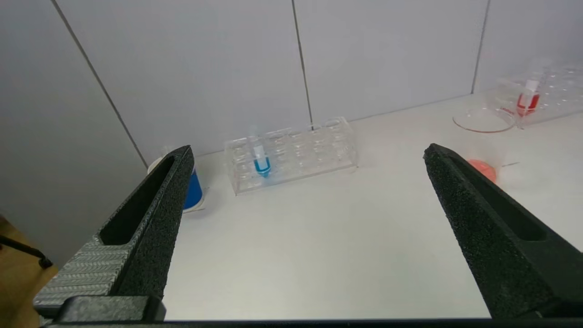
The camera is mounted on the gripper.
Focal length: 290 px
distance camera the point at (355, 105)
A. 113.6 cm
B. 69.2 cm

B

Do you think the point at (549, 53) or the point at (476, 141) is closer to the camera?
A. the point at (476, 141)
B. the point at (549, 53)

A

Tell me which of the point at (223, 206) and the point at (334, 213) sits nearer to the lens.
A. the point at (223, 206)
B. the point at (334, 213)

B

